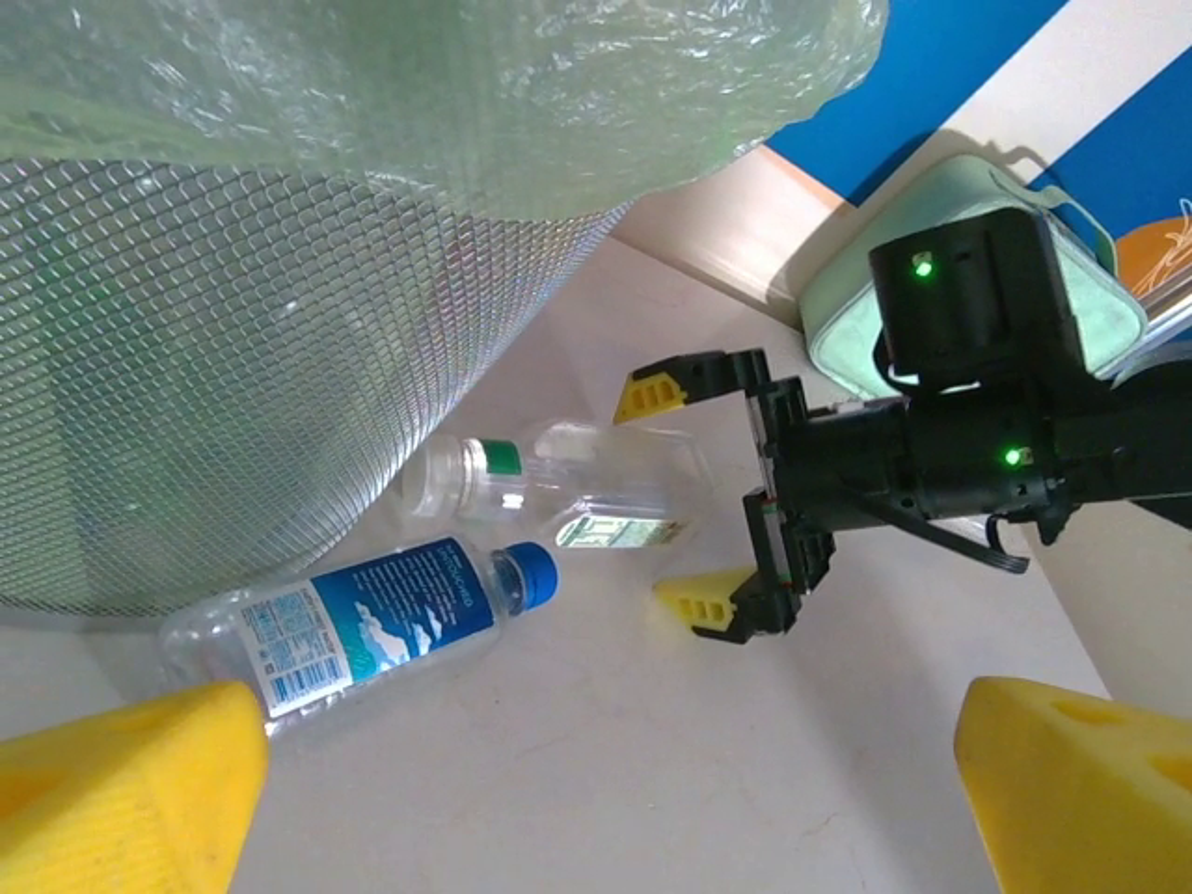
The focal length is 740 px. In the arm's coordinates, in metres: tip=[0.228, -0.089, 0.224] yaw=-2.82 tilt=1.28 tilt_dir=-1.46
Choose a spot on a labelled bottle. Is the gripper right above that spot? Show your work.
Labelled bottle: pixel (308, 643)
Spot straight below the gripper: below the image
Gap right in the image: about -0.010 m
Gap up in the image: about 0.081 m
Image right, in the arm's axes = (cos(yaw), sin(yaw)) = (cos(-2.82), sin(-2.82)) = (-0.949, -0.316)
Image up, in the arm's axes = (-sin(yaw), cos(yaw)) = (0.316, -0.949)
Move = gap right * image right + gap up * image up = -0.010 * (-0.949, -0.316) + 0.081 * (0.316, -0.949) = (0.035, -0.074) m
New position = tip + move = (0.228, -0.089) + (0.035, -0.074) = (0.263, -0.163) m
Length of the move = sqrt(0.035^2 + (-0.074)^2) = 0.082 m
Lined up (within 0.02 m)? 0.082 >= 0.02, so no
